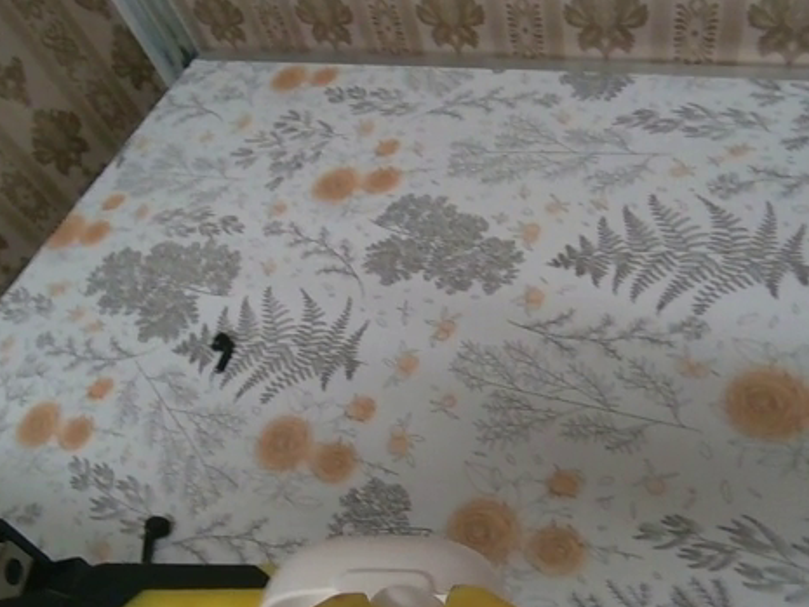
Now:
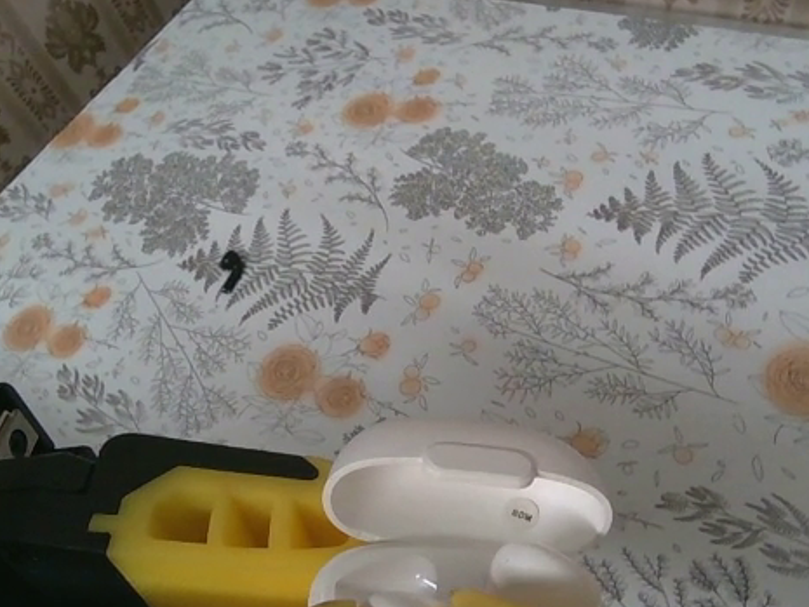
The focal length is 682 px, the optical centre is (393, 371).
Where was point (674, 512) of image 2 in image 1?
[652, 541]
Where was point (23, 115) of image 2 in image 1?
[18, 220]
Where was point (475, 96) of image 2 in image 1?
[434, 161]
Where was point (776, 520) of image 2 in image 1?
[748, 540]
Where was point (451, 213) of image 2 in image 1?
[421, 275]
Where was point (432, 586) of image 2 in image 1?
moved
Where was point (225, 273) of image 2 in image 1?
[217, 354]
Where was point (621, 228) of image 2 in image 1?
[580, 274]
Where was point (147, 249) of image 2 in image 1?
[142, 338]
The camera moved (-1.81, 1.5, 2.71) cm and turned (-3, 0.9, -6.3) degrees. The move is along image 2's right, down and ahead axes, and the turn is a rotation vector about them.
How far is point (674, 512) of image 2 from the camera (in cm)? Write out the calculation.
In image 1: (652, 541)
Lens distortion: small
Without the rotation = (652, 541) rotated by (3, -0.9, 6.3) degrees = (619, 529)
Disparity in x = 619 - 674 = -55 px
Pixels from centre = 619 - 393 = 226 px
Depth = (focal length * move right - pixels from centre * move ahead) / disparity = (682 * (-1.81) - 226 * 2.71) / (-55) = (-1234.42 - 612.46) / (-55) = -1846.88 / (-55) = 33.6 cm
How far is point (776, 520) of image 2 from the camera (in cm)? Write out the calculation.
In image 1: (748, 540)
Lens distortion: small
Without the rotation = (748, 540) rotated by (3, -0.9, 6.3) degrees = (712, 538)
Disparity in x = 712 - 776 = -64 px
Pixels from centre = 712 - 393 = 319 px
Depth = (focal length * move right - pixels from centre * move ahead) / disparity = (682 * (-1.81) - 319 * 2.71) / (-64) = (-1234.42 - 864.49) / (-64) = -2098.91 / (-64) = 32.8 cm
